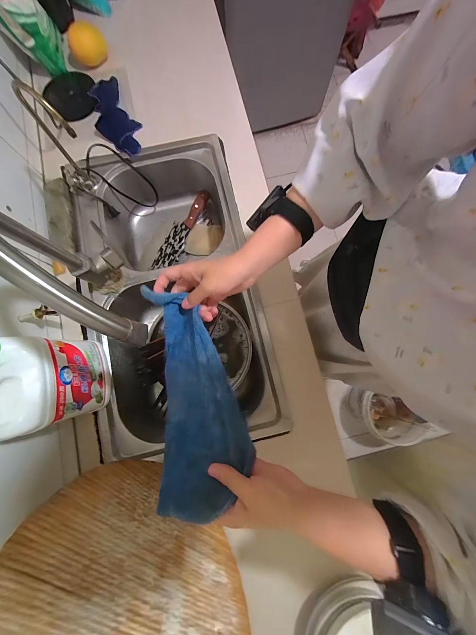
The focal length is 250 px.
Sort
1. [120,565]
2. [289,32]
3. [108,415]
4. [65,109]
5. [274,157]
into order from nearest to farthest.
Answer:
[120,565] < [108,415] < [65,109] < [289,32] < [274,157]

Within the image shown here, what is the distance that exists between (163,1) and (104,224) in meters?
0.677

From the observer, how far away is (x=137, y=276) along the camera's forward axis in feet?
1.926

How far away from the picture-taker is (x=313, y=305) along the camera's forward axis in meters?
0.650

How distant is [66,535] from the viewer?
30.3 centimetres

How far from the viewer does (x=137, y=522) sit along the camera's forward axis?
378 millimetres

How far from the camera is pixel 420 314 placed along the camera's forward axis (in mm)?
294

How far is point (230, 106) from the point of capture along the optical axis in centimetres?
96.6

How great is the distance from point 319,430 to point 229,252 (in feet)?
1.661

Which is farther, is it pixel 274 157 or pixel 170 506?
pixel 274 157

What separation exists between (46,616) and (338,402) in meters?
1.183

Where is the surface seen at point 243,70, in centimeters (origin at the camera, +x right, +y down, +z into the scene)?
(2.6, -114.1, 114.7)

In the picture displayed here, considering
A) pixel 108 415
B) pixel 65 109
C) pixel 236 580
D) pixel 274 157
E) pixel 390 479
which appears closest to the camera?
pixel 236 580

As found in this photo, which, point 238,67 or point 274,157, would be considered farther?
point 274,157

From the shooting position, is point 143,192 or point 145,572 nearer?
point 145,572

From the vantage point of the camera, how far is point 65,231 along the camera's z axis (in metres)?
0.564

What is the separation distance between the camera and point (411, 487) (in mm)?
880

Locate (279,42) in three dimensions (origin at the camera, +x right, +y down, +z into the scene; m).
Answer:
(0.178, -1.192, 1.075)

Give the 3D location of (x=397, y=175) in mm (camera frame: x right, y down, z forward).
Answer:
(190, -169, 297)

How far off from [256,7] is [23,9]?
0.776 m

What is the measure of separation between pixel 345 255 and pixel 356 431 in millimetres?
1085

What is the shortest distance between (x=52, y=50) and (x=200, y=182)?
45.6 cm

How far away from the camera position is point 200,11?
0.742 m
